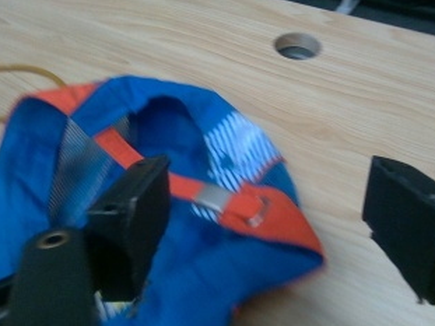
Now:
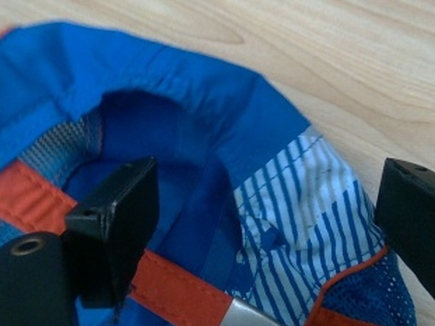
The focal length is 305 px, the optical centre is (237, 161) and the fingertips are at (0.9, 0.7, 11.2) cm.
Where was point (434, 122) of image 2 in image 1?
[313, 124]
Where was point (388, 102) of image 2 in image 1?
[289, 116]
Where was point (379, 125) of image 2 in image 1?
[285, 126]
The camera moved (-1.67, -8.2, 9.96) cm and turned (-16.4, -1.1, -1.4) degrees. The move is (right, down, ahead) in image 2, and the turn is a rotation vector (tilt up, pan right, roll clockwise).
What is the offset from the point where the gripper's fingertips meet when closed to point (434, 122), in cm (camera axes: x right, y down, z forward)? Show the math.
Match in image 1: (313, 124)
Lens distortion: small
With the camera's turn undone = (313, 124) rotated by (16.4, 1.1, 1.4) degrees = (328, 31)
Parallax in x = 328 - 434 = -106 px
Pixels from centre = 328 - 237 = 91 px
Depth = (focal length * move right - pixels from centre * move ahead) / parallax = (305 * (-1.67) - 91 * 9.96) / (-106) = (-509.35 - 906.36) / (-106) = -1415.71 / (-106) = 13.4 cm
Right of the camera = (x - centre x) * depth / focal length = (434 - 237) * 13.4 / 305 = 8.7 cm
Down from the camera = (y - centre y) * depth / focal length = (122 - 161) * 13.4 / 305 = -1.7 cm
Offset = (right, down, depth) - fingertips = (8.7, -1.7, 13.4) - (0.9, 0.7, 11.2) = (7.8, -2.4, 2.2) cm
Would closing now pinch that exact spot? no
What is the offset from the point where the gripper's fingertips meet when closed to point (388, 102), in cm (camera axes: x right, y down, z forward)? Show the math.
Match in image 1: (289, 116)
Lens distortion: small
With the camera's turn undone = (289, 116) rotated by (16.4, 1.1, 1.4) degrees = (302, 21)
Parallax in x = 302 - 388 = -86 px
Pixels from centre = 302 - 237 = 65 px
Depth = (focal length * move right - pixels from centre * move ahead) / parallax = (305 * (-1.67) - 65 * 9.96) / (-86) = (-509.35 - 647.4) / (-86) = -1156.75 / (-86) = 13.5 cm
Right of the camera = (x - centre x) * depth / focal length = (388 - 237) * 13.5 / 305 = 6.7 cm
Down from the camera = (y - centre y) * depth / focal length = (102 - 161) * 13.5 / 305 = -2.6 cm
Offset = (right, down, depth) - fingertips = (6.7, -2.6, 13.5) - (0.9, 0.7, 11.2) = (5.8, -3.3, 2.3) cm
Would closing now pinch that exact spot? no
